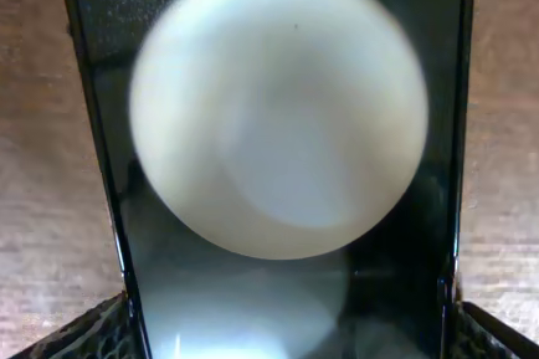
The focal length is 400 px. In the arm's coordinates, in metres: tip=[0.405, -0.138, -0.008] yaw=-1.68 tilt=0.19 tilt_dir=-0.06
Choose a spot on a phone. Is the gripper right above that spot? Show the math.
Phone: at (334, 318)
Going straight down, the gripper lands at: (297, 321)
Offset right in the image ≈ 0.009 m
Offset up in the image ≈ 0.002 m
Image right, in the arm's axes = (cos(yaw), sin(yaw)) = (cos(-1.68), sin(-1.68)) = (-0.109, -0.994)
Image up, in the arm's axes = (-sin(yaw), cos(yaw)) = (0.994, -0.109)
Move = offset right · image right + offset up · image up = 0.009 · (-0.109, -0.994) + 0.002 · (0.994, -0.109) = (0.001, -0.009) m
New position = tip + move = (0.405, -0.138) + (0.001, -0.009) = (0.406, -0.147) m
Length of the move = √(0.001² + (-0.009)²) = 0.009 m
Lined up (within 0.02 m)? 0.009 < 0.02, so yes
